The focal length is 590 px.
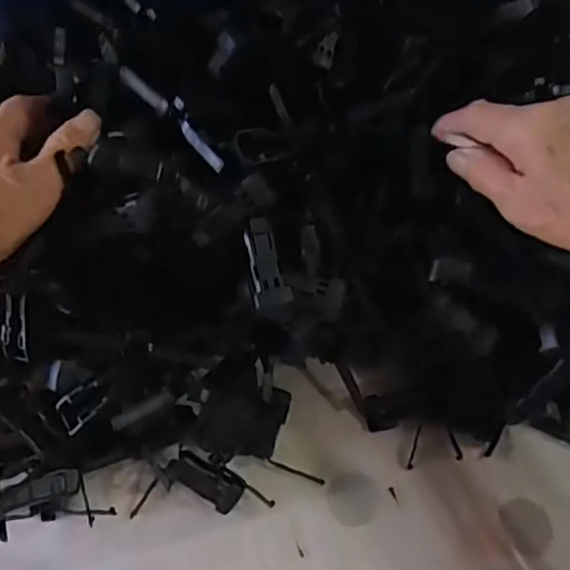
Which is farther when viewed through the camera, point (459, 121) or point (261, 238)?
point (459, 121)

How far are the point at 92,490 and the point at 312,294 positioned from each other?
0.183 m

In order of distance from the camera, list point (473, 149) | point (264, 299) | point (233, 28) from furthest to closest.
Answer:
point (233, 28), point (473, 149), point (264, 299)

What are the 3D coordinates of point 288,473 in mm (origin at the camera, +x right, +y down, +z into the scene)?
(2, 117, 373)

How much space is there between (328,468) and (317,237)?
148 mm

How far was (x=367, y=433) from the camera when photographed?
0.389 meters

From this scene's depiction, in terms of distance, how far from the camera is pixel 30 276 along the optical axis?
331 millimetres

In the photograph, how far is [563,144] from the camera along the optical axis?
0.923 ft

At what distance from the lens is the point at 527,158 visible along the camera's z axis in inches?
11.48

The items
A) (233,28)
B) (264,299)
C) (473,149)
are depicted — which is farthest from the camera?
(233,28)

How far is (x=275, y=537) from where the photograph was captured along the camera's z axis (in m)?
0.354

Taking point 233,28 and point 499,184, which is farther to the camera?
point 233,28

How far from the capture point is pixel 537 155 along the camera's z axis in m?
0.286

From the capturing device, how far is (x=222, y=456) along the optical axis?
0.357 meters

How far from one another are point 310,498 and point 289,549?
0.031 metres

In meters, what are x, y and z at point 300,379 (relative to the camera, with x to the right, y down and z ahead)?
(0.011, 0.065, 0.408)

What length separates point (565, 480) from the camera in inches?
15.17

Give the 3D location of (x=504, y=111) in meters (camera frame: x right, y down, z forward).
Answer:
(0.113, -0.090, 0.304)

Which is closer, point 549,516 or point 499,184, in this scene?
point 499,184

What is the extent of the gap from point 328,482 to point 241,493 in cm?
5.6

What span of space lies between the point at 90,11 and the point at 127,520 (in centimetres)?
31.1

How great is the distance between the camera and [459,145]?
0.338 meters
